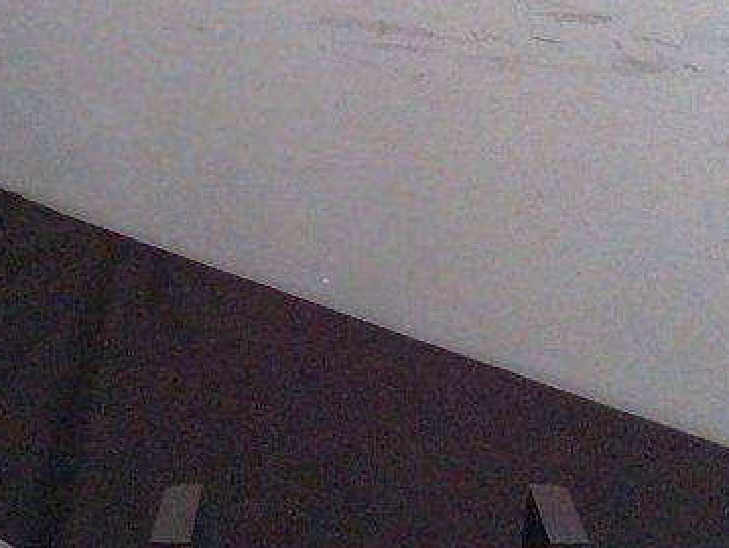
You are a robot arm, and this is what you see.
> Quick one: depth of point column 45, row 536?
approximately 0.318 meters
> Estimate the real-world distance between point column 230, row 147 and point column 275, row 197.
approximately 0.038 meters
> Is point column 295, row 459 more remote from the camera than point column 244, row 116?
no
